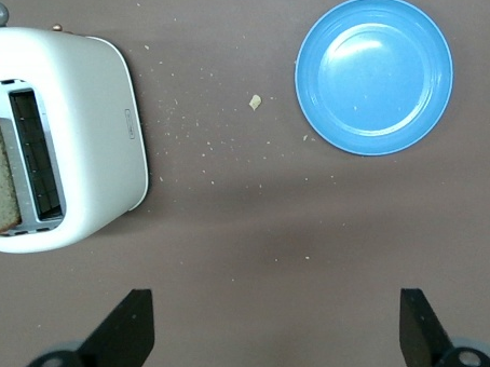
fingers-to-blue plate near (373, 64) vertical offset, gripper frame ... Up 12.6 centimeters.
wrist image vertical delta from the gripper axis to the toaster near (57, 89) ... Up 9.0 centimeters.
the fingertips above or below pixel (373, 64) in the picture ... Below.
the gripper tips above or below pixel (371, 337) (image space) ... Above.
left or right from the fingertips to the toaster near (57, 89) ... Left.
